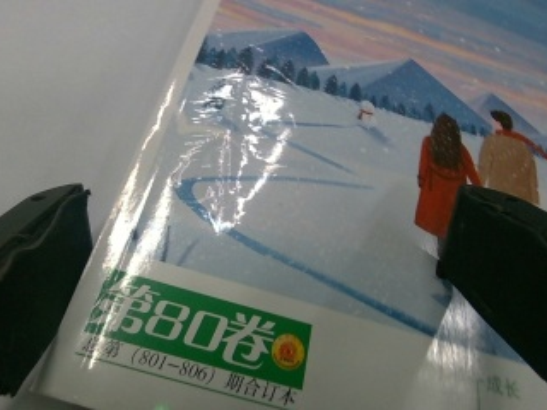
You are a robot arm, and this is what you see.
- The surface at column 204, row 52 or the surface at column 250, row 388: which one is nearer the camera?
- the surface at column 250, row 388
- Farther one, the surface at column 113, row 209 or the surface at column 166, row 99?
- the surface at column 166, row 99
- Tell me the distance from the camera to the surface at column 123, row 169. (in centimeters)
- 10.0 cm
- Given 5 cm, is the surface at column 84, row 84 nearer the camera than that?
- no
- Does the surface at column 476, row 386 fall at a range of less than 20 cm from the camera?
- yes
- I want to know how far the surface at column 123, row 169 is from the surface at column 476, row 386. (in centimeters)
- 11.4 cm
